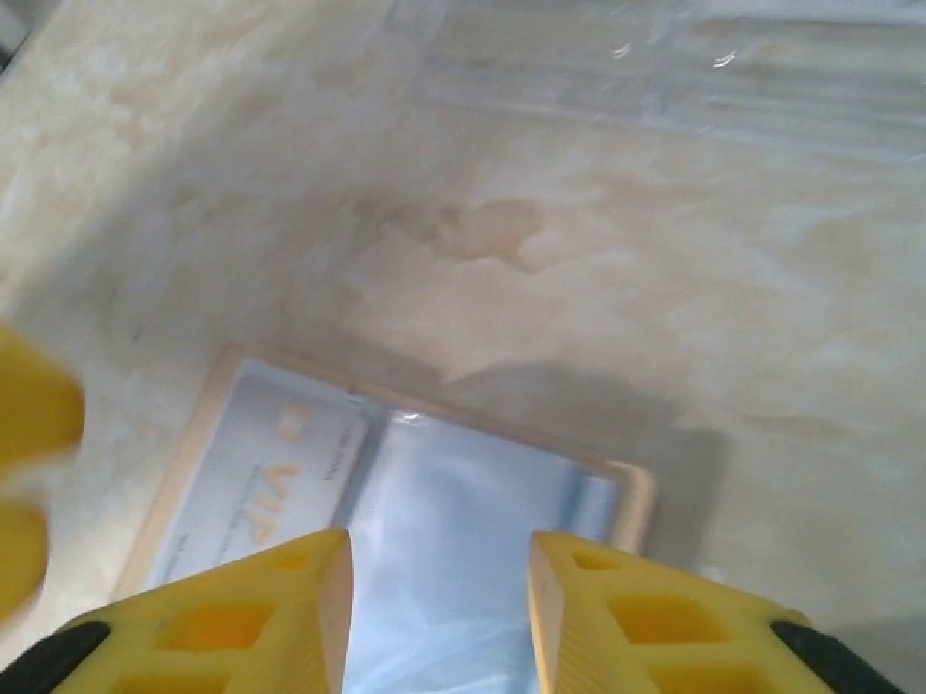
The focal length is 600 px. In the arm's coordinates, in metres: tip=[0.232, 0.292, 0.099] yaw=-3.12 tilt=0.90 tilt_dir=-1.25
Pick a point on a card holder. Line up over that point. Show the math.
Card holder: pixel (455, 511)
Spot straight below the gripper: (548, 570)
Gap right in the image ≈ -0.026 m
Gap up in the image ≈ 0.017 m
Image right, in the arm's axes = (cos(yaw), sin(yaw)) = (cos(-3.12), sin(-3.12)) = (-1.000, -0.022)
Image up, in the arm's axes = (-sin(yaw), cos(yaw)) = (0.022, -1.000)
Move = gap right * image right + gap up * image up = -0.026 * (-1.000, -0.022) + 0.017 * (0.022, -1.000) = (0.026, -0.016) m
Target = tip + move = (0.232, 0.292) + (0.026, -0.016) = (0.258, 0.276) m
Length of the move = sqrt(0.026^2 + (-0.016)^2) = 0.031 m
Lined up before moving (within 0.02 m)? 0.031 >= 0.02, so no
